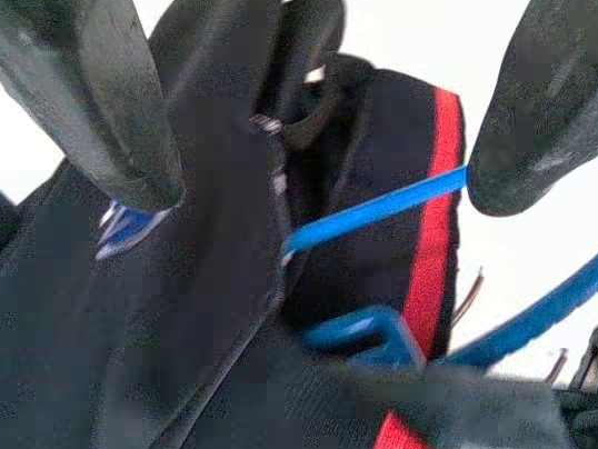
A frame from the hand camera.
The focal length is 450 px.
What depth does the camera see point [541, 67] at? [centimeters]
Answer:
6.7 cm
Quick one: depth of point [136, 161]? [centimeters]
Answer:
7.5 cm
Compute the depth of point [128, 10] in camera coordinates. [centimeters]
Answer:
6.8 cm
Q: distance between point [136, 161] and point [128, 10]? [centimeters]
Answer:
2.3 cm
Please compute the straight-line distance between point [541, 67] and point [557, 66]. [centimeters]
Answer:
0.4 cm
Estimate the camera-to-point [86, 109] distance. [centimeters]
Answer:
6.1 cm
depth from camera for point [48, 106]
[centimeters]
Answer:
6.0 cm
